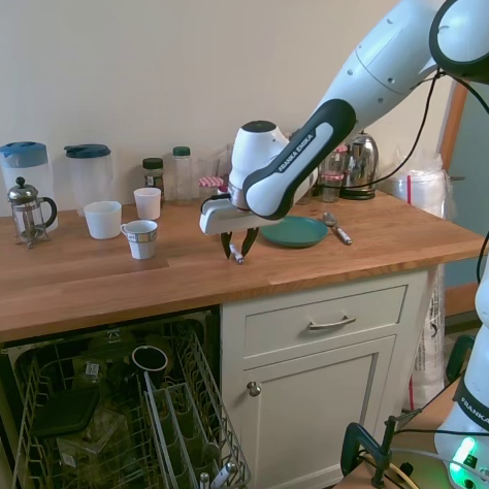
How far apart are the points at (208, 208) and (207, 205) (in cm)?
0.7
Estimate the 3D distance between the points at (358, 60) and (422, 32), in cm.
8.9
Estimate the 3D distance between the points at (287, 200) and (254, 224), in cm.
24.1
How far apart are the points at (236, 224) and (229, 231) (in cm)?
2.8
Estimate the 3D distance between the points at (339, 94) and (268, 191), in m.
0.191
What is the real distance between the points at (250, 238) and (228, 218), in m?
0.104
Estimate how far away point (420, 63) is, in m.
0.563
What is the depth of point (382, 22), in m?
0.573
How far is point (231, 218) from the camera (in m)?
0.921
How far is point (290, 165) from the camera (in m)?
0.685
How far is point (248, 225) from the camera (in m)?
0.952
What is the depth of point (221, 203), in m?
0.899
